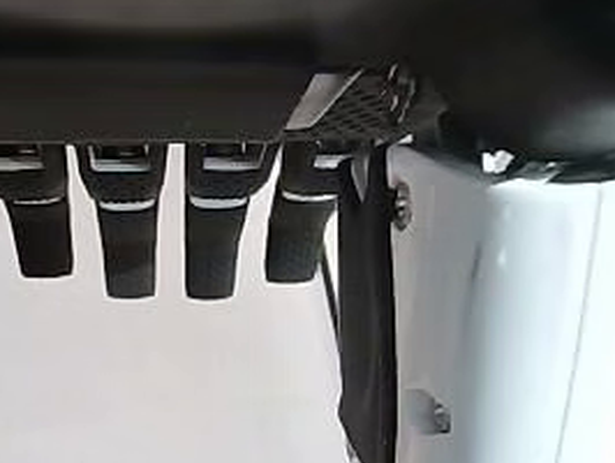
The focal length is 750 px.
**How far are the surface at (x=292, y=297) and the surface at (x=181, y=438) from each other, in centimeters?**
Approximately 33.0 centimeters.

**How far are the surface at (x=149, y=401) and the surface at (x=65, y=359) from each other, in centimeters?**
Approximately 10.9 centimeters.

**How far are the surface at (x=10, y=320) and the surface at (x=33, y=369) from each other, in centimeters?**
Approximately 4.3 centimeters.

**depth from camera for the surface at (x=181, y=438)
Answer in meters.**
Around 0.697 meters.

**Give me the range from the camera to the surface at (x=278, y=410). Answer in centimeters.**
87.7 centimeters or so.

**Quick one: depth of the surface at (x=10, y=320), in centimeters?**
The depth is 55.2 centimeters.

